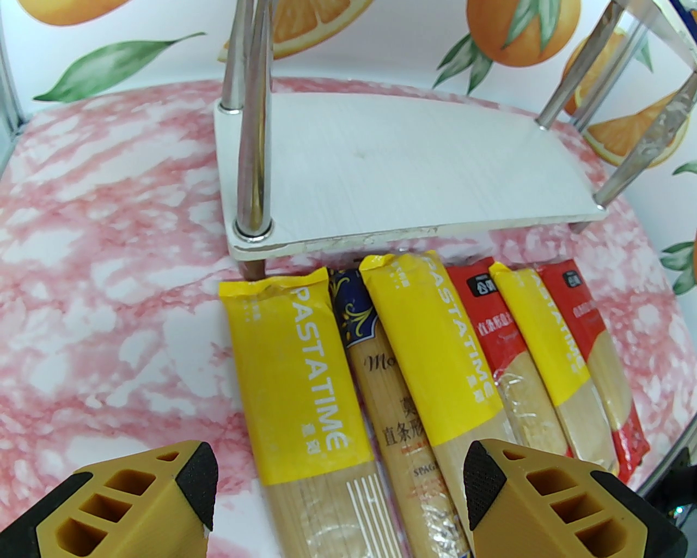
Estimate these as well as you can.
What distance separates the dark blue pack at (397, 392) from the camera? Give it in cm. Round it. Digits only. 26
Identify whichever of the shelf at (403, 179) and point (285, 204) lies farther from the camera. shelf at (403, 179)
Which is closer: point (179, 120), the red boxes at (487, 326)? red boxes at (487, 326)
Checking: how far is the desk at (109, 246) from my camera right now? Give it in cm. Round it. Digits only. 30
